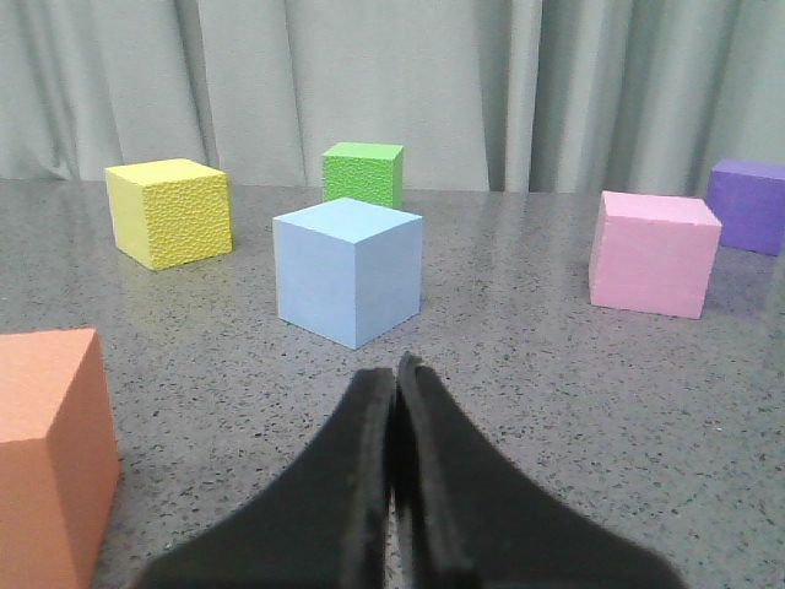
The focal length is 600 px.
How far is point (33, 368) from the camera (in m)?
0.18
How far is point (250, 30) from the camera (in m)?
0.58
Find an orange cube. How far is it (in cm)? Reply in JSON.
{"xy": [48, 448], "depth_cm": 15.5}
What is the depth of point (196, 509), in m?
0.21
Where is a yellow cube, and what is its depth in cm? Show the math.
Position in the image: (169, 212)
Edge pixels: (111, 221), (229, 206)
Size in pixels = √((229 − 111)² + (221 − 206)²) = 119 px
True size ≈ 8.5 cm
Distance from the camera = focal length × true size / size in pixels = 600 × 8.5 / 119 = 42.9 cm
